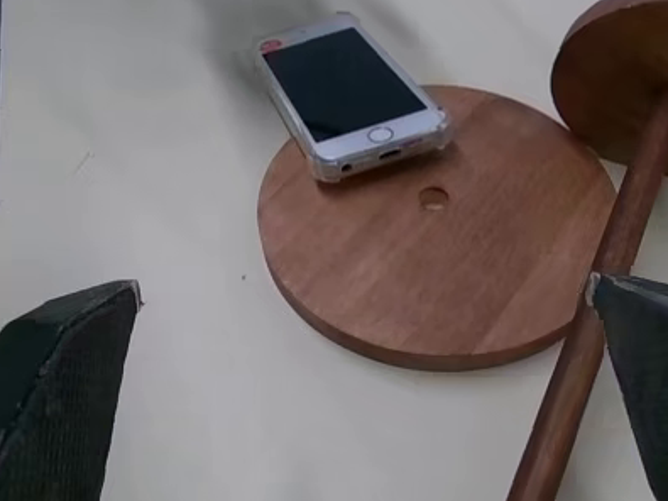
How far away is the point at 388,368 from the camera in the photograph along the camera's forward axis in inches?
9.19

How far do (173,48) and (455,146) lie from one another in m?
0.167

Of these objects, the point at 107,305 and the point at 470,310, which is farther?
the point at 470,310

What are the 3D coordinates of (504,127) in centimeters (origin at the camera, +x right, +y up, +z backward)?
(7.3, 5.3, -28.9)

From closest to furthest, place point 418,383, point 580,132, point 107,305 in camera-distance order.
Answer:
point 107,305 → point 418,383 → point 580,132

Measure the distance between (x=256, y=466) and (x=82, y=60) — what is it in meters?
0.247

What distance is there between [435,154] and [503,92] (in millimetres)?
64

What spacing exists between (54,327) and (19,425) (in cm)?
1.5

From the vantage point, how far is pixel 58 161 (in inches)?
11.95

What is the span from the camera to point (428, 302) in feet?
0.776

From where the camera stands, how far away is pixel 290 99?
28.8 cm

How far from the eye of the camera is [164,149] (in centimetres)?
30.4

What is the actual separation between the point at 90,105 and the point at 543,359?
0.794ft

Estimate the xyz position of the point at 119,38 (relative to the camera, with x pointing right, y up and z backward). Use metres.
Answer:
(-0.120, 0.119, -0.362)

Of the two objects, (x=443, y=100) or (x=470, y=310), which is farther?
(x=443, y=100)

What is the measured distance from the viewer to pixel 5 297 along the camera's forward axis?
0.846ft

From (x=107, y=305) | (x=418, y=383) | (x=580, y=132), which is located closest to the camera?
(x=107, y=305)

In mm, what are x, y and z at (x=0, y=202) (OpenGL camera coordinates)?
(-150, 22, -291)

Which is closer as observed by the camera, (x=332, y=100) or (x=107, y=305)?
(x=107, y=305)

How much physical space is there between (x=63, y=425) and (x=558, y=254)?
0.685ft

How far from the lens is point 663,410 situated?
0.086 m

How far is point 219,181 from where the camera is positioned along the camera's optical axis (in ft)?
0.951

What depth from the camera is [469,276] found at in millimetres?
242
